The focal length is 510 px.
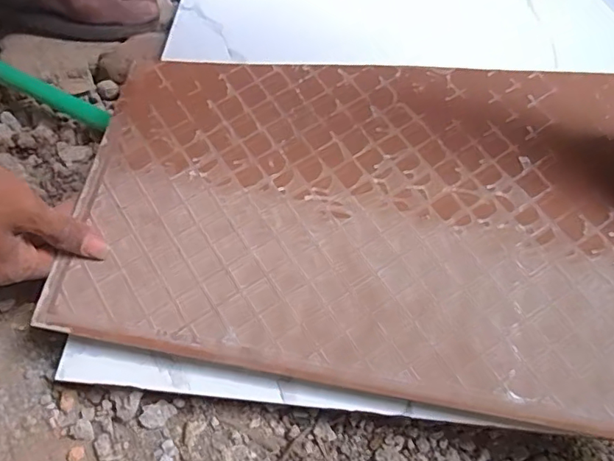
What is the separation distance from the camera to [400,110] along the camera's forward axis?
1.379 feet

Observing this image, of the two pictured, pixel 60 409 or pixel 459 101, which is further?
pixel 459 101

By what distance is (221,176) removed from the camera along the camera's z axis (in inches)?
15.86

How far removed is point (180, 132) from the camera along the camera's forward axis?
42.1 cm

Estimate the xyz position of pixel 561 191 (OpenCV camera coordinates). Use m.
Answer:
(0.190, -0.028, 0.383)

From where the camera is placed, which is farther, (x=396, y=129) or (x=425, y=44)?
(x=425, y=44)

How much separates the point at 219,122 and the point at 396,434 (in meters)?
0.281

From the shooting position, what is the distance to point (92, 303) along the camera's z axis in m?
0.364

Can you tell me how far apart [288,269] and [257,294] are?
0.029 metres

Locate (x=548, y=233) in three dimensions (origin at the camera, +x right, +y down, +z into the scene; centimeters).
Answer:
(17.5, 0.2, 36.9)

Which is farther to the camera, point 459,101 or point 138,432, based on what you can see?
point 459,101

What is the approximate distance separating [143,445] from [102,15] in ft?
1.412

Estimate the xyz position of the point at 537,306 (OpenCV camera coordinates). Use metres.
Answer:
(0.158, 0.053, 0.349)

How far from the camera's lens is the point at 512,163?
39.6 centimetres

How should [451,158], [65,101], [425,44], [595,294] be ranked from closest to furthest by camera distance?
[595,294]
[451,158]
[65,101]
[425,44]

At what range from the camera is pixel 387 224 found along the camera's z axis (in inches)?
14.97

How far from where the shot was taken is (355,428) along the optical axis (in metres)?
0.369

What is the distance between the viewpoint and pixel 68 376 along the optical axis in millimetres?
360

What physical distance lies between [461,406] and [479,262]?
101mm

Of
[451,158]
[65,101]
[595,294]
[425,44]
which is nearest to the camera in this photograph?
[595,294]

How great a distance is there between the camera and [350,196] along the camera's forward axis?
0.390 meters

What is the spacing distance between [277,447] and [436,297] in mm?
156

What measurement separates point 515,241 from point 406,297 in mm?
91
